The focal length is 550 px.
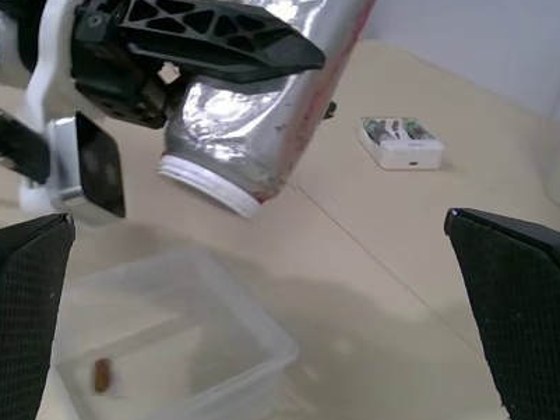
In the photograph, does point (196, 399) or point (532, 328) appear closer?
point (532, 328)

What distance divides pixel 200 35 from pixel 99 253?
226mm

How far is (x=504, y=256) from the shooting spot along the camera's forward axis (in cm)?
8.8

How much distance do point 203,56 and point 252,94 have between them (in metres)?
0.023

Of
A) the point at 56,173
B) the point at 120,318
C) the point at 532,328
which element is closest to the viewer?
the point at 532,328

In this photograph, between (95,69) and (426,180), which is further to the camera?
(426,180)

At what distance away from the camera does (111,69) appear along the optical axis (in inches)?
8.24

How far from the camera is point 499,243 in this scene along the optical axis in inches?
3.53

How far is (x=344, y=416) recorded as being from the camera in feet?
0.968

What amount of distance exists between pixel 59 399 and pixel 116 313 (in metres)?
0.066

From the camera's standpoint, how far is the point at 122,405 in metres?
0.281

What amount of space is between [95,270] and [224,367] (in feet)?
0.380

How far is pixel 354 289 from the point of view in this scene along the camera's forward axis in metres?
0.380

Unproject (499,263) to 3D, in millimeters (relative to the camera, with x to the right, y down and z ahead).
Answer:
(34, 8, 89)

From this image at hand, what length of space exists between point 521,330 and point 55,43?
7.34 inches

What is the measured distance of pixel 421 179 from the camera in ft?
1.721

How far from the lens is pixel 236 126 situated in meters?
0.198

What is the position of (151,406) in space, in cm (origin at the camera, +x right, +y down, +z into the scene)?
(-6.7, 10.3, 28.4)

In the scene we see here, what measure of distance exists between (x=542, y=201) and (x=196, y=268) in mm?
335

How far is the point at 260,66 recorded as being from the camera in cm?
19.4

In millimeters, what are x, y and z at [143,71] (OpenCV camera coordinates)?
(-55, -55, 214)

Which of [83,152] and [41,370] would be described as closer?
[41,370]

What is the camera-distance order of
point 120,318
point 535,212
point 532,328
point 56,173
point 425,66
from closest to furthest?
point 532,328
point 56,173
point 120,318
point 535,212
point 425,66
